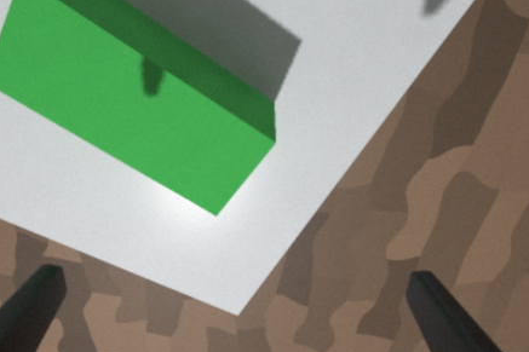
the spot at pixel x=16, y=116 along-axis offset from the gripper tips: 12.3 cm
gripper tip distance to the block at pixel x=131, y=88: 8.8 cm
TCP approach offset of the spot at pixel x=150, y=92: 6.1 cm
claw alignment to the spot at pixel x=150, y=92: left: 3.7 cm, up: 4.3 cm
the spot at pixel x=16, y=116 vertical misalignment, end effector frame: up: 1.2 cm
